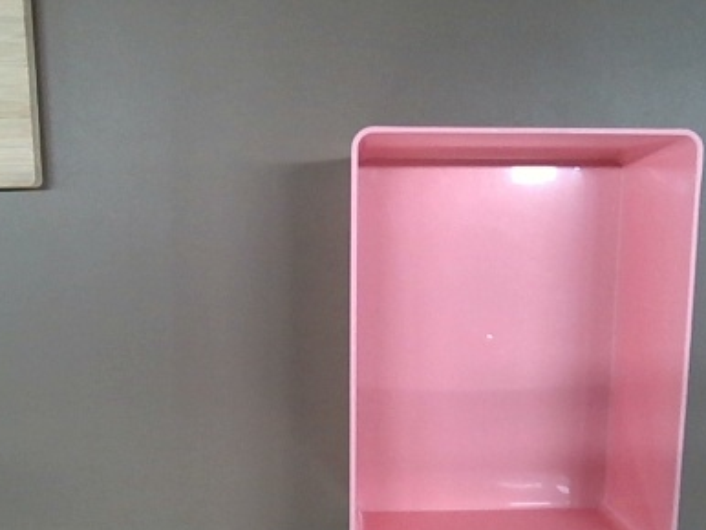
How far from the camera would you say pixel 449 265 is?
59.3cm

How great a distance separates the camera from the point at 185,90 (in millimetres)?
570

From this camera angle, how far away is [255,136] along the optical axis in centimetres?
57.5

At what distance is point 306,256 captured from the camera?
1.913ft

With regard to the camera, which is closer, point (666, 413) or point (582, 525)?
point (666, 413)

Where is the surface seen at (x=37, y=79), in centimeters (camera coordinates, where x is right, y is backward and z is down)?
(-25.0, -56.1, -14.6)

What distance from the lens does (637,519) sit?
0.559 m

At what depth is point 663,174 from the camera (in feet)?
1.797

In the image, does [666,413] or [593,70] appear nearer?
[666,413]

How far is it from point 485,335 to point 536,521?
163 millimetres

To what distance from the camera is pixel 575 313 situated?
603 millimetres

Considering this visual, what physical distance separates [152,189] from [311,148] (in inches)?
5.21

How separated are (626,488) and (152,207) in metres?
0.453

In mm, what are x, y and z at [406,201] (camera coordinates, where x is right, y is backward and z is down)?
(44, -588, -51)

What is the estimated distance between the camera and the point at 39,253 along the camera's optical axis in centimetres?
56.7

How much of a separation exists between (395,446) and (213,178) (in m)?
0.271

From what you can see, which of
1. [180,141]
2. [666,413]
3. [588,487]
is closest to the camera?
[666,413]

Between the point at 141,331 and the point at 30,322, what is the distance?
9.2cm

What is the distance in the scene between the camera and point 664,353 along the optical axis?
53.6 cm

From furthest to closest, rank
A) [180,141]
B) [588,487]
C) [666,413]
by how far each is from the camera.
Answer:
[588,487]
[180,141]
[666,413]

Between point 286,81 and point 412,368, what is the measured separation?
0.256m

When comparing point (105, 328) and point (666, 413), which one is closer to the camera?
point (666, 413)

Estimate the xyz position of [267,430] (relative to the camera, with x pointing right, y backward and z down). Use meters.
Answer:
(-0.072, -0.588, 0.140)
